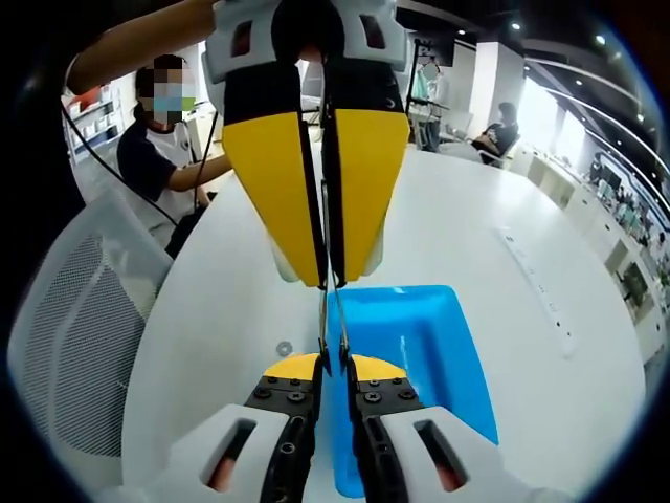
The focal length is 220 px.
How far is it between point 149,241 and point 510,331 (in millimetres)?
506

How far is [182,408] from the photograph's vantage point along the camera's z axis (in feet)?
0.445

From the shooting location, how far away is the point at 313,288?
0.253m

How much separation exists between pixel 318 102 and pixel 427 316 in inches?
30.98

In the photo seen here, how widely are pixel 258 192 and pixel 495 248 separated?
0.407 metres

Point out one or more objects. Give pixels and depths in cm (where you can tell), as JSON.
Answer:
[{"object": "thin metal tweezers", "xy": [322, 315]}, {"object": "washer", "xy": [282, 347], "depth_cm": 19.9}, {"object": "container", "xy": [419, 355], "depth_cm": 19.4}, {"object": "mesh chair", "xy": [73, 347]}]

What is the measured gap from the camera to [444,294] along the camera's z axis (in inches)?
7.70

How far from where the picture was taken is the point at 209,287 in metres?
0.243

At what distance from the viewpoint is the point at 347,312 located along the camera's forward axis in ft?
0.659

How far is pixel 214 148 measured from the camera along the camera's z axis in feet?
10.128

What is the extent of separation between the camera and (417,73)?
4.083 feet

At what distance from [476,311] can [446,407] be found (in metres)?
0.130

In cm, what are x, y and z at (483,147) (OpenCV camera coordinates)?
(141.0, -104.8, 160.4)

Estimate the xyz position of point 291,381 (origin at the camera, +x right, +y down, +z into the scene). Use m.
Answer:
(-0.018, 0.050, 0.076)

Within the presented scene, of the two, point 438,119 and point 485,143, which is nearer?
point 485,143

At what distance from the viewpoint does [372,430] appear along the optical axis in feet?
0.168

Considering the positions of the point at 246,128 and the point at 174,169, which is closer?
the point at 246,128

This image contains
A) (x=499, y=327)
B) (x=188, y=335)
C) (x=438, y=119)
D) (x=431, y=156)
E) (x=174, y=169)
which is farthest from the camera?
(x=438, y=119)
